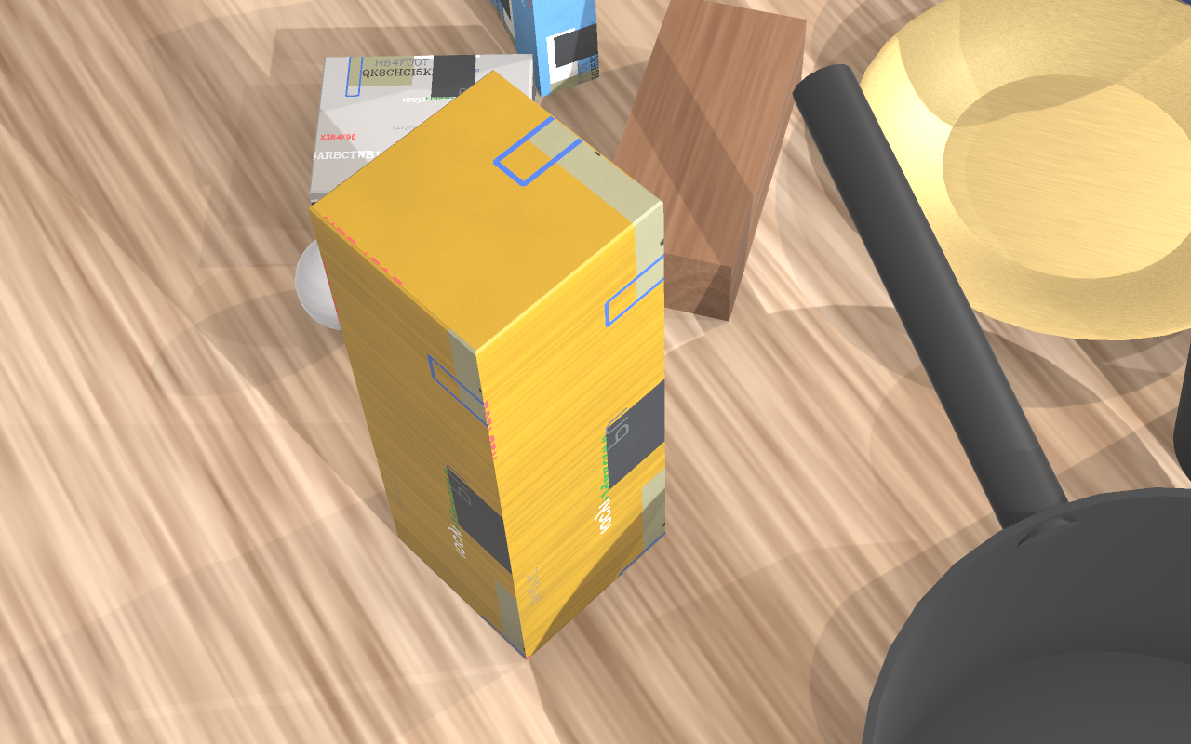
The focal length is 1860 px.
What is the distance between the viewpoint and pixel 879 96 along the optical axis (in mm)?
778

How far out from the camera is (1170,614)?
63.0 cm

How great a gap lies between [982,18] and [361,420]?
0.320 m

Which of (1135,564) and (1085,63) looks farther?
(1085,63)

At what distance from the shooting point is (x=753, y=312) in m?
0.745

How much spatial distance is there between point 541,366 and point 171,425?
25.1 cm

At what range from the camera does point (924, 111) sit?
2.574ft

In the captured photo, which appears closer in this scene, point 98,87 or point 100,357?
point 100,357

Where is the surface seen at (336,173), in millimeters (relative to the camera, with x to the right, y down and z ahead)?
(-106, -81, 756)

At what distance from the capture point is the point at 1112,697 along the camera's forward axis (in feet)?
2.131

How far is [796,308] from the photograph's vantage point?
745mm

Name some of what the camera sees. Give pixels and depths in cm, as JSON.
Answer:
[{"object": "box", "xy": [507, 353], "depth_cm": 50.7}]

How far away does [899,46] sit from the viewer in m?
0.790

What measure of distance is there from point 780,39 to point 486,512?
284mm

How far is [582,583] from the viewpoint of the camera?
0.660 m

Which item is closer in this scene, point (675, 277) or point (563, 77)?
point (675, 277)

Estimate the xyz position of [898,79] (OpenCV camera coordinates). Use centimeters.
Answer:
(12.8, -12.4, 78.5)

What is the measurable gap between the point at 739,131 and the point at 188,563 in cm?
27.4
